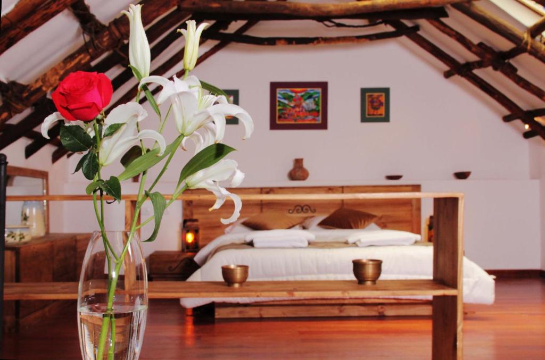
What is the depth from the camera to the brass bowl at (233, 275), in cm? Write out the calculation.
Edges: (222, 275), (248, 275)
True size parallel to the image plane ≈ 9.5 cm
Size in pixels = 248 - 222 = 26 px
Focal length ≈ 570 px
Distance from the camera = focal length × true size / size in pixels = 570 × 9.5 / 26 = 208.3 cm
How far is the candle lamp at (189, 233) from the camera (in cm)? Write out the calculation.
Edges: (190, 218), (190, 252)
True size parallel to the image plane ≈ 35.2 cm
Size in pixels = 252 - 218 = 34 px
Distance from the camera = focal length × true size / size in pixels = 570 × 35.2 / 34 = 590.1 cm
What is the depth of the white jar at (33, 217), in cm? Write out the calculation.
Edges: (31, 200), (34, 237)
True size parallel to the image plane ≈ 28.9 cm
Size in pixels = √((34 - 31)² + (237 - 200)²) = 37 px
Distance from the camera = focal length × true size / size in pixels = 570 × 28.9 / 37 = 445.2 cm
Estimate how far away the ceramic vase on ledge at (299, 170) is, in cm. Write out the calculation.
Edges: (298, 158), (298, 181)
True size parallel to the image plane ≈ 25.3 cm
Size in pixels = 181 - 158 = 23 px
Distance from the camera = focal length × true size / size in pixels = 570 × 25.3 / 23 = 627.0 cm
